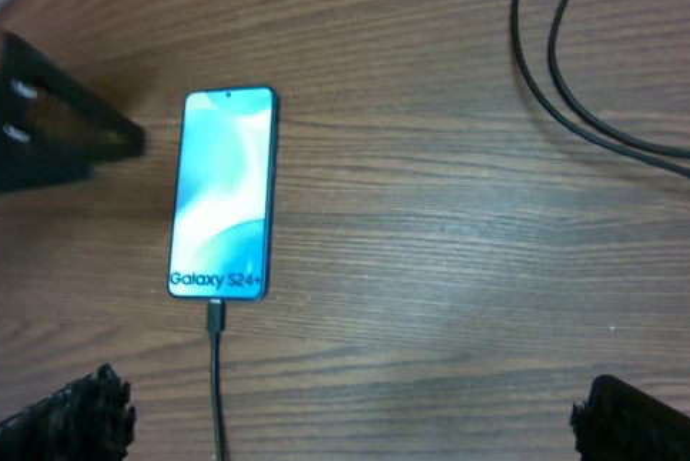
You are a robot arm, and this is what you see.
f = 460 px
The charger at (x=215, y=387) lies at roughly 12.7 inches from the camera.
Relative to the gripper, the charger at (x=215, y=387) is on the left.
